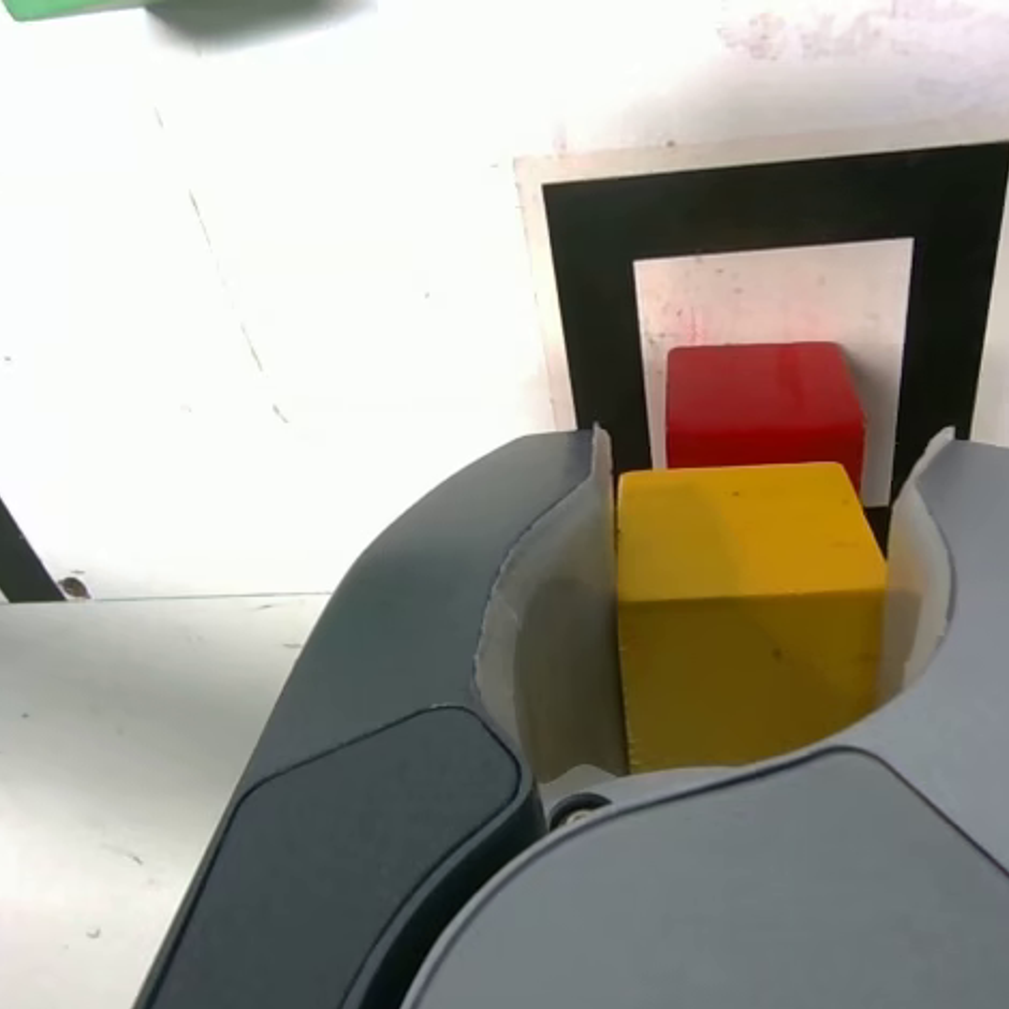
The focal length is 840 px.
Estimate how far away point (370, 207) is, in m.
0.185
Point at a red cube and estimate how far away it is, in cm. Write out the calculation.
Position in the image: (750, 402)
Edge pixels: (666, 417), (864, 417)
Apparent span = 864 - 666 = 198 px
Real span ≈ 3.9 cm
Depth = focal length * real span / apparent span = 840 * 3.9 / 198 = 16.5 cm
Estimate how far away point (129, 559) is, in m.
0.249
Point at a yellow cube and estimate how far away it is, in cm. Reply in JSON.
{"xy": [758, 632], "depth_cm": 11.7}
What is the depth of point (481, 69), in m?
0.168
